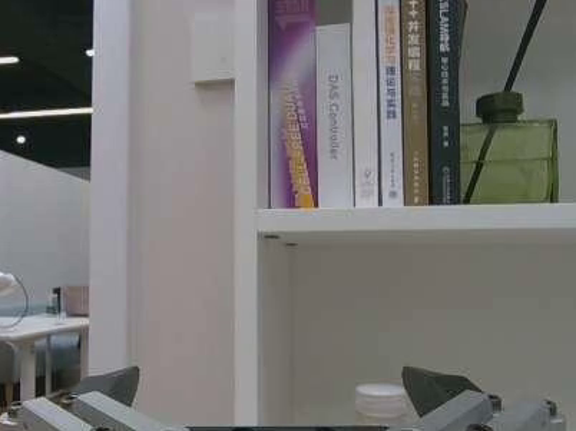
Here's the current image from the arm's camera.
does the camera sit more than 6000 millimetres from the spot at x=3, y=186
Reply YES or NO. NO
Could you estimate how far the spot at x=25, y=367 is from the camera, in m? 2.704 metres
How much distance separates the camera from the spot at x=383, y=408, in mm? 436 millimetres
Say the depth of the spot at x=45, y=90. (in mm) 6650 millimetres
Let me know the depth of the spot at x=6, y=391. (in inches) 154.5 inches
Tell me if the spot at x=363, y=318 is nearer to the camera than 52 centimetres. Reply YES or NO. NO
